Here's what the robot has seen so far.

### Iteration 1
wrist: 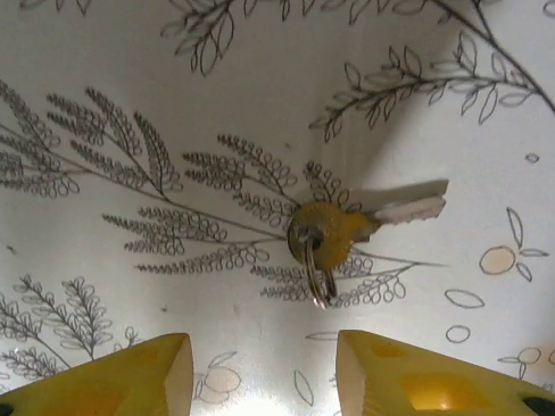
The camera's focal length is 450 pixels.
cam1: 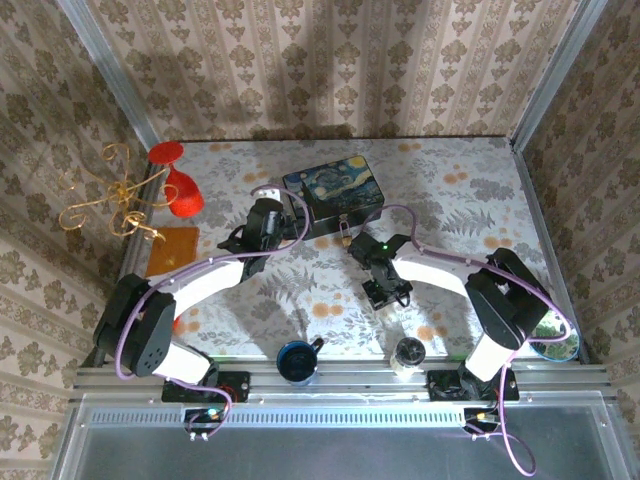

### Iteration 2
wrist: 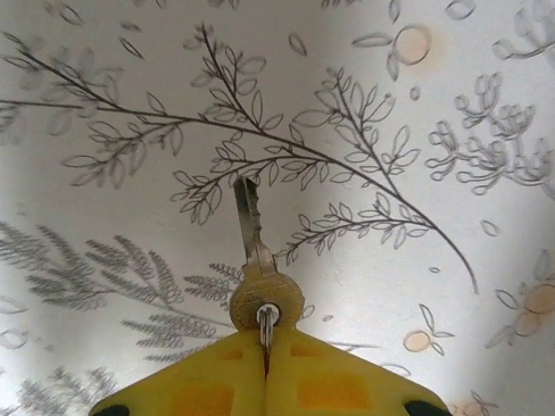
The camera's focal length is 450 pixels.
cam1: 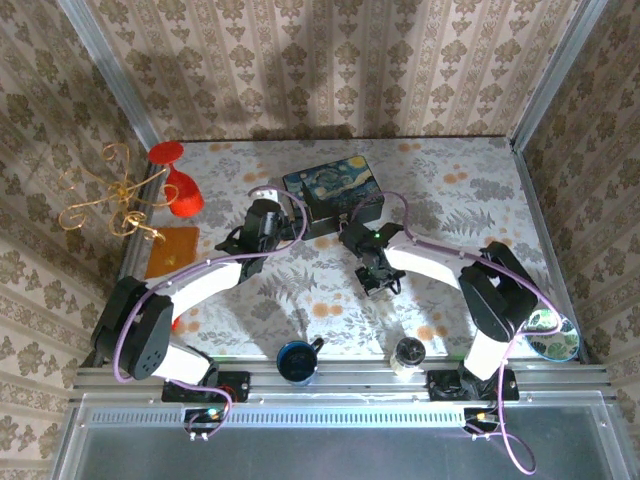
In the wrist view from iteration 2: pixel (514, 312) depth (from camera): 14.4 cm.
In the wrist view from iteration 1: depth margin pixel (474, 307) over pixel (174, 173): 2.4 cm.
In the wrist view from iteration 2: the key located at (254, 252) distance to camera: 10.9 cm.
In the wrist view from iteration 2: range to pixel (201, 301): 12.4 cm.
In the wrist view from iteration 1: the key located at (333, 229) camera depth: 9.7 cm.
